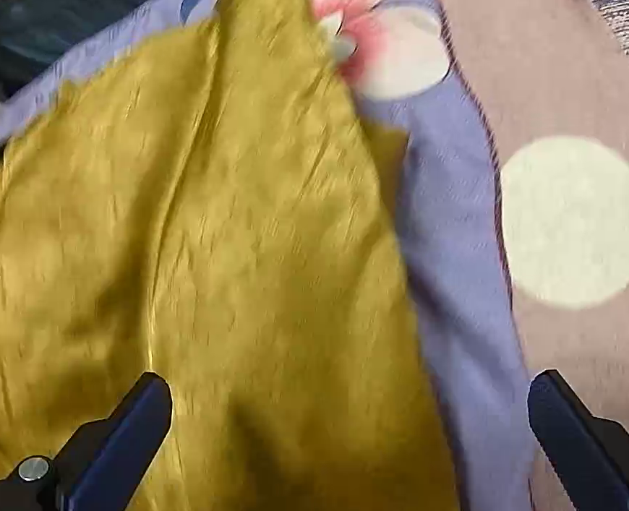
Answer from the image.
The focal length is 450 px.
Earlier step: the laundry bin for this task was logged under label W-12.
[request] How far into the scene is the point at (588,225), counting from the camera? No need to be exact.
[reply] 0.15 meters.
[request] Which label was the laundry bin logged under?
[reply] The laundry bin was logged under label W-12.
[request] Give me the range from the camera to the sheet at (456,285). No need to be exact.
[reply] 0.17 meters.
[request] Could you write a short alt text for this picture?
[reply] A robot gripper's two dark fingers hover over a shiny golden cloth spread on purple and pink patterned fabric.
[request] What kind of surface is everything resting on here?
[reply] Soft patterned blankets or fabric
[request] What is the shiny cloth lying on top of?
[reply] The shiny cloth is lying on a purple fabric with a flower print.
